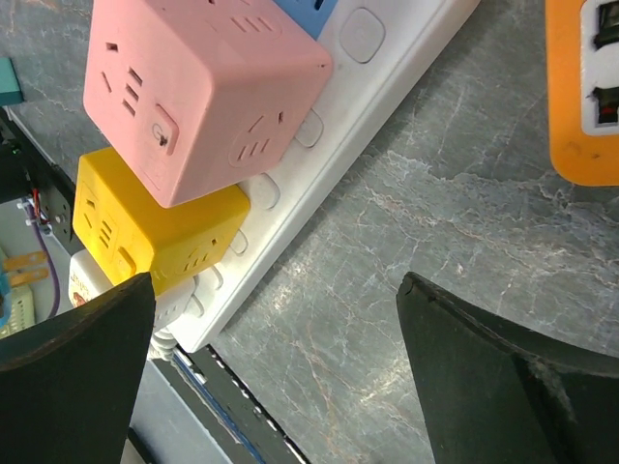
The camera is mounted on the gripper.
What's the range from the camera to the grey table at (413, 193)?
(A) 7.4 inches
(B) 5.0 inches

A

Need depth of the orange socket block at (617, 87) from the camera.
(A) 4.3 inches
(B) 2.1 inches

A

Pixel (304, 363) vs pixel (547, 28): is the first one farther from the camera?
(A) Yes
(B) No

A

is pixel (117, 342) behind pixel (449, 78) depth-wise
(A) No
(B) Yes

A

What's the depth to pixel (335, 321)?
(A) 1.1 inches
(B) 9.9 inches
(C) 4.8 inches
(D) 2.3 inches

B

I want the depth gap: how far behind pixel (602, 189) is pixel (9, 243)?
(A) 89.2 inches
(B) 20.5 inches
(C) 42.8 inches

B

